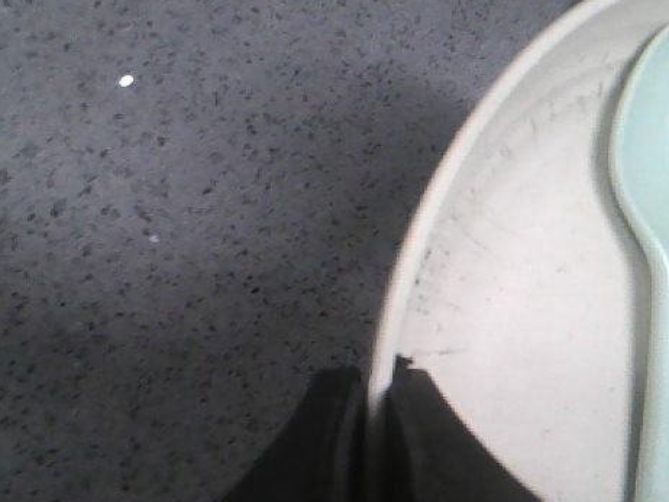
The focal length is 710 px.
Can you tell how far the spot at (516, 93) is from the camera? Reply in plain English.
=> The spot at (516, 93) sits 14.0cm from the camera.
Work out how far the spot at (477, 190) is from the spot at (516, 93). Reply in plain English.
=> The straight-line distance between the spot at (477, 190) and the spot at (516, 93) is 2.3cm.
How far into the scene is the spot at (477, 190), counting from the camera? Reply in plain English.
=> Looking through the camera, the spot at (477, 190) is about 15.3cm away.
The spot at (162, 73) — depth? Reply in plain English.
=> From the lens, the spot at (162, 73) is about 23.1cm away.
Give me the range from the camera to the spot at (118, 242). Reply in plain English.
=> From the viewpoint of this photo, the spot at (118, 242) is 21.0cm away.
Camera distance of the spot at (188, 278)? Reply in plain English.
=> In camera coordinates, the spot at (188, 278) has a depth of 21.8cm.
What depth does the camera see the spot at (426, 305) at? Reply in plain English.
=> Seen from the camera, the spot at (426, 305) lies at a depth of 14.5cm.
